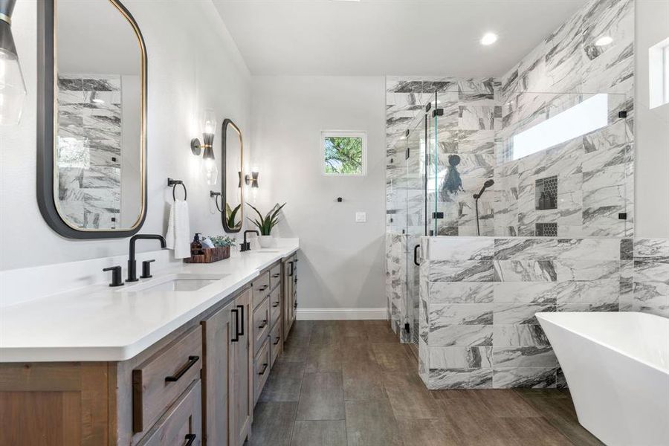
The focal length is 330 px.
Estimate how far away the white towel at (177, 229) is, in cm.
194.5
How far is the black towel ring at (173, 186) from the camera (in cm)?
201.5
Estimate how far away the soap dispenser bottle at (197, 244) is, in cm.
222.9
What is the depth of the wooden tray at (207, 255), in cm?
224.0
